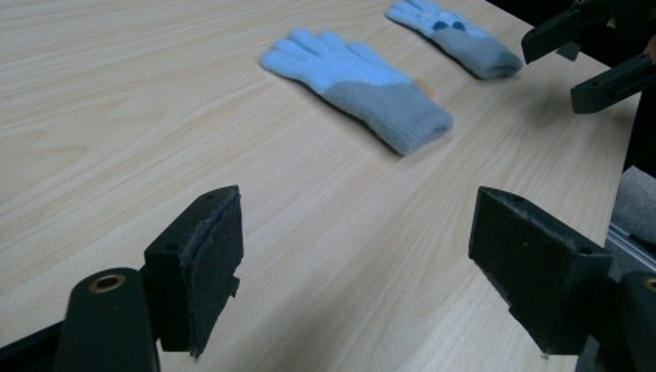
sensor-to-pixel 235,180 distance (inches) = 7
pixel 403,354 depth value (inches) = 5
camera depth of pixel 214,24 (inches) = 10
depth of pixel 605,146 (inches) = 11
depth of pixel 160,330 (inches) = 3
